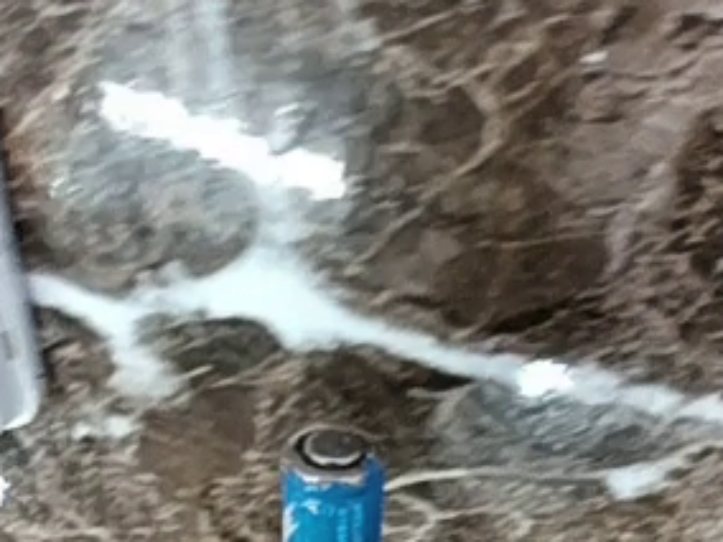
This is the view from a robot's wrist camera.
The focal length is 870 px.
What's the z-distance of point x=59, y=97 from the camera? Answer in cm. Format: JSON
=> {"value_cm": 11.0}
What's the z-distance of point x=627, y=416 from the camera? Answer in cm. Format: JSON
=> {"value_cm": 11.6}
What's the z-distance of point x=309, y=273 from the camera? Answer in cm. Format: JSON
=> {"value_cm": 11.5}
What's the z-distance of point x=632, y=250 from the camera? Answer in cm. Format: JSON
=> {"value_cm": 10.5}
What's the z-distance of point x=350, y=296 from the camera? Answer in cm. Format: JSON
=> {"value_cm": 11.5}
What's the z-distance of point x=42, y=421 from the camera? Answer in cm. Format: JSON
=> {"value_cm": 13.7}
